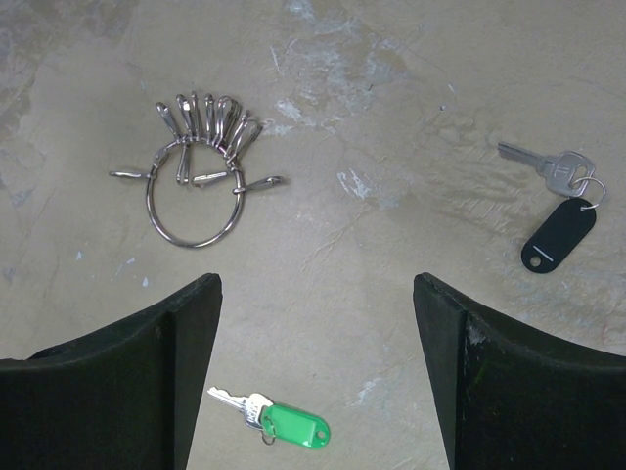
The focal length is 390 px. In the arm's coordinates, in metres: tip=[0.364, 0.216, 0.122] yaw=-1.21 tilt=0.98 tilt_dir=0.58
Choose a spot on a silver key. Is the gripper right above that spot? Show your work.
Silver key: pixel (559, 168)
Spot straight below the gripper: (367, 272)
Error right in the image ≈ 0.113 m
Error up in the image ≈ 0.060 m
Image right, in the arm's axes = (cos(yaw), sin(yaw)) = (cos(-1.21), sin(-1.21)) = (0.353, -0.936)
Image up, in the arm's axes = (-sin(yaw), cos(yaw)) = (0.936, 0.353)
Move = error right * image right + error up * image up = 0.113 * (0.353, -0.936) + 0.060 * (0.936, 0.353) = (0.096, -0.085) m
New position = tip + move = (0.364, 0.216) + (0.096, -0.085) = (0.460, 0.131) m
Distance to move = sqrt(0.096^2 + (-0.085)^2) = 0.128 m
Lined up (within 0.02 m)? 0.128 >= 0.02, so no
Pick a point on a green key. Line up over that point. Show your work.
Green key: pixel (291, 425)
Spot straight below the gripper: (367, 272)
Error right in the image ≈ -0.053 m
Error up in the image ≈ -0.106 m
Image right, in the arm's axes = (cos(yaw), sin(yaw)) = (cos(-1.21), sin(-1.21)) = (0.353, -0.936)
Image up, in the arm's axes = (-sin(yaw), cos(yaw)) = (0.936, 0.353)
Move = error right * image right + error up * image up = -0.053 * (0.353, -0.936) + (-0.106) * (0.936, 0.353) = (-0.118, 0.012) m
New position = tip + move = (0.364, 0.216) + (-0.118, 0.012) = (0.246, 0.228) m
Distance to move = sqrt((-0.118)^2 + 0.012^2) = 0.119 m
Lined up to begin with (within 0.02 m)? 0.119 >= 0.02, so no
